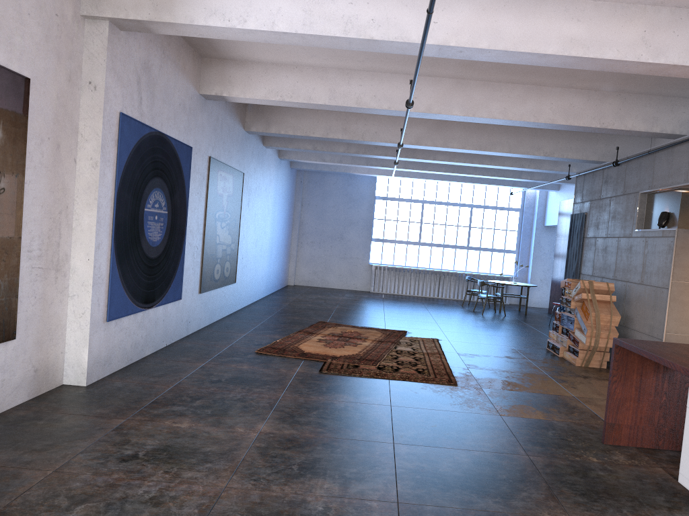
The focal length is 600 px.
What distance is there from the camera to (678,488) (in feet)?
14.5

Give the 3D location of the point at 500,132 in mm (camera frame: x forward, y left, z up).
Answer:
(11104, -2428, 2581)

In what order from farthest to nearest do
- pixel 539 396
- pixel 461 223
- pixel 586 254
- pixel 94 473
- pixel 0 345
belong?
1. pixel 461 223
2. pixel 586 254
3. pixel 539 396
4. pixel 0 345
5. pixel 94 473

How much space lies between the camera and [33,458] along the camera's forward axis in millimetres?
3972

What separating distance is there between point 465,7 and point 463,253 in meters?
13.6

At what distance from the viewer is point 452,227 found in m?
18.7

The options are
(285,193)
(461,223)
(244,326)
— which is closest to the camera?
(244,326)

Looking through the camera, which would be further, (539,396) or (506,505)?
(539,396)

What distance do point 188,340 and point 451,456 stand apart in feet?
16.1

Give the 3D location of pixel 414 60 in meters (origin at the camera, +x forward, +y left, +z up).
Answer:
(7.59, -0.56, 2.69)

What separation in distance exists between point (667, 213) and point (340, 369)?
5056 mm

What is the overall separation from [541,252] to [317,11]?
14070 millimetres

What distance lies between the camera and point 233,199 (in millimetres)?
10709

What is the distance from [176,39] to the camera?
7.31m

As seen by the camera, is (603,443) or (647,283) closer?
(603,443)

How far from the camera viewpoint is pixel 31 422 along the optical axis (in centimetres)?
463

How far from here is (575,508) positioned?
3920 mm

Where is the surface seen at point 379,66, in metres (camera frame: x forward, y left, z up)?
(7.98, -0.12, 2.75)

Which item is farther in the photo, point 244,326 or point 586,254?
point 586,254

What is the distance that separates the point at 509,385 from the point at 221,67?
5.79 meters

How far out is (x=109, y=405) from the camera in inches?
206

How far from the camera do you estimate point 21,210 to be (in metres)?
4.82

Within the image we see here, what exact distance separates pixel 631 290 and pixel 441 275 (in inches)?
373
